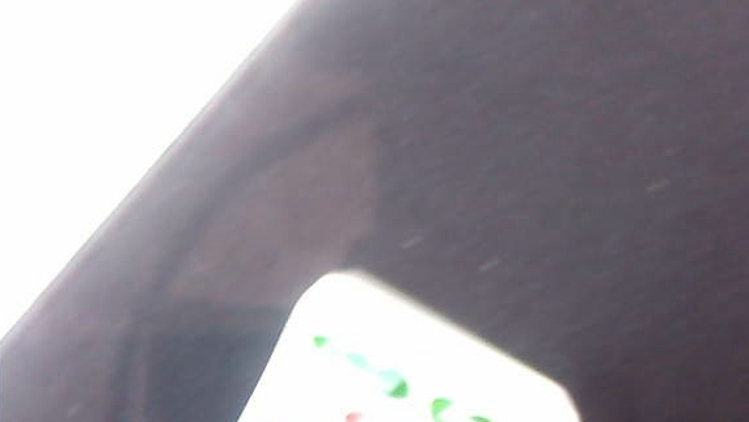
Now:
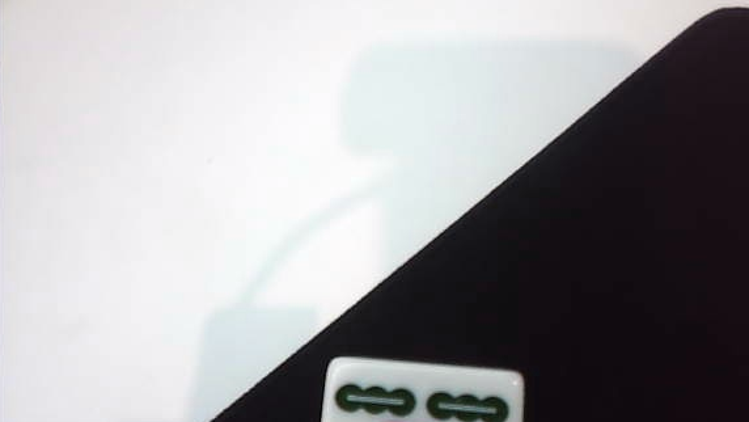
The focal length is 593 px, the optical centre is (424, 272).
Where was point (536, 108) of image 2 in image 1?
out of view
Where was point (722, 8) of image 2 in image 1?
out of view
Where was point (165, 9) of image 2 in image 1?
out of view
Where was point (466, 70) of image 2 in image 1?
out of view
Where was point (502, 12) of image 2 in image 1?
out of view
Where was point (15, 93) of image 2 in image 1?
out of view
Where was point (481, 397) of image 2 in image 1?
moved
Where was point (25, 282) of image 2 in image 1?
out of view
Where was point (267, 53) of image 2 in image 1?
out of view
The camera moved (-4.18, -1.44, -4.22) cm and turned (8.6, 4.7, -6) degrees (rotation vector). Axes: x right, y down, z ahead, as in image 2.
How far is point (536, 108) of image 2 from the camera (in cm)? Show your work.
Same point in image 1: out of view, so can't triangulate
Estimated depth ≈ 16.0 cm
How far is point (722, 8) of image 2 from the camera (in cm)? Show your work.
Same point in image 1: out of view, so can't triangulate
Estimated depth ≈ 16.0 cm
